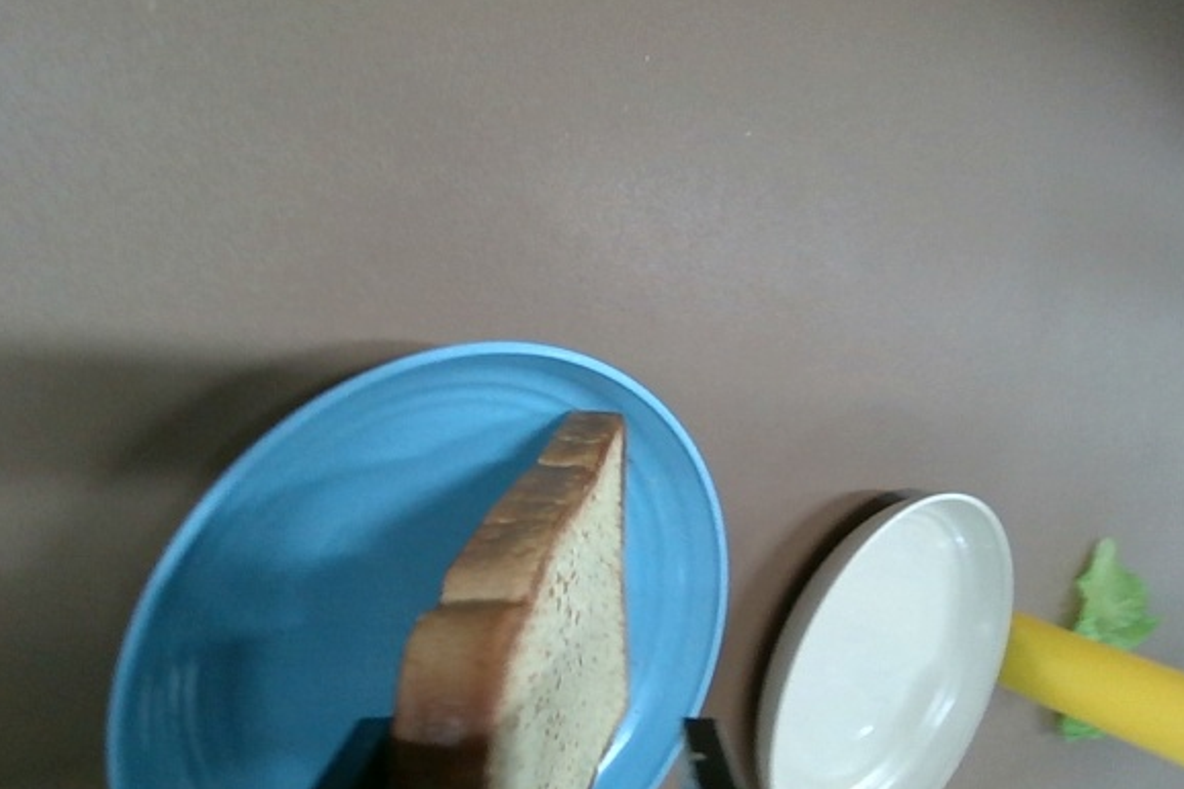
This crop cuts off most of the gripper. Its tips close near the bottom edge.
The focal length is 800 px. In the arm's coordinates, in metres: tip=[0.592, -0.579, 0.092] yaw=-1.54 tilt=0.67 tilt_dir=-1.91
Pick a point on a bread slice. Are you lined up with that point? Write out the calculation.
Bread slice: pixel (511, 701)
Where the gripper would land if lowered vertically: (538, 755)
Gap right in the picture ≈ -0.012 m
Gap up in the picture ≈ 0.025 m
Picture right, in the arm's axes = (cos(yaw), sin(yaw)) = (cos(-1.54), sin(-1.54)) = (0.031, -1.000)
Picture up, in the arm's axes = (-sin(yaw), cos(yaw)) = (1.000, 0.031)
Move = gap right · picture right + gap up · picture up = -0.012 · (0.031, -1.000) + 0.025 · (1.000, 0.031) = (0.025, 0.013) m
Target = tip + move = (0.592, -0.579) + (0.025, 0.013) = (0.617, -0.566) m
Distance to move = √(0.025² + 0.013²) = 0.028 m
Lined up (within 0.02 m)? 0.028 ≥ 0.02, so no
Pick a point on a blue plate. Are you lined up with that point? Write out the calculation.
Blue plate: pixel (283, 599)
Where the gripper would land if lowered vertically: (538, 755)
Gap right in the picture ≈ -0.024 m
Gap up in the picture ≈ 0.005 m
Picture right, in the arm's axes = (cos(yaw), sin(yaw)) = (cos(-1.54), sin(-1.54)) = (0.031, -1.000)
Picture up, in the arm's axes = (-sin(yaw), cos(yaw)) = (1.000, 0.031)
Move = gap right · picture right + gap up · picture up = -0.024 · (0.031, -1.000) + 0.005 · (1.000, 0.031) = (0.004, 0.024) m
Target = tip + move = (0.592, -0.579) + (0.004, 0.024) = (0.596, -0.555) m
Distance to move = √(0.004² + 0.024²) = 0.024 m
Lined up (within 0.02 m)? 0.024 ≥ 0.02, so no
